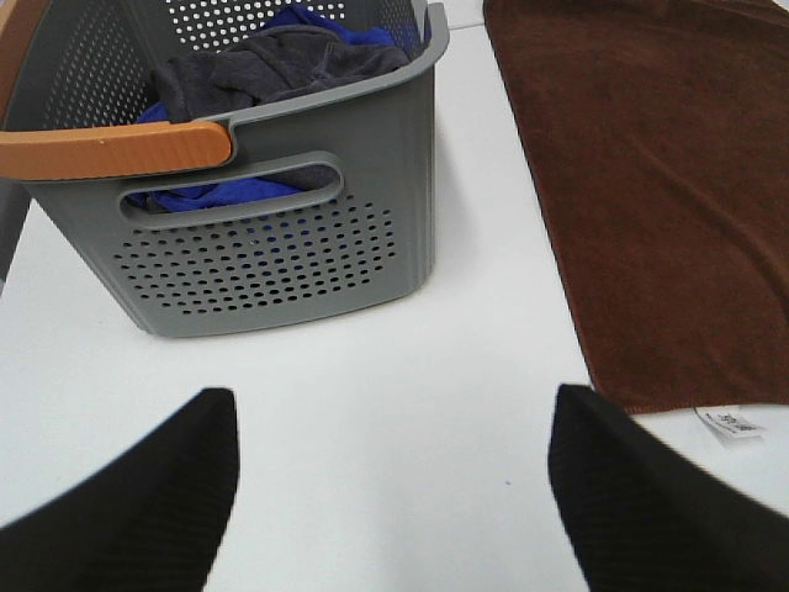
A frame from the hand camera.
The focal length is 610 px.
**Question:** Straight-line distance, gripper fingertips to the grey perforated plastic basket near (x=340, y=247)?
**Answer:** The grey perforated plastic basket near (x=340, y=247) is 0.275 m away.

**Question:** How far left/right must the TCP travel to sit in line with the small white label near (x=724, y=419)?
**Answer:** 0.205 m to the right, roughly.

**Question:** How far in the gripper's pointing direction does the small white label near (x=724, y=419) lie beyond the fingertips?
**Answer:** Roughly 0.212 m.

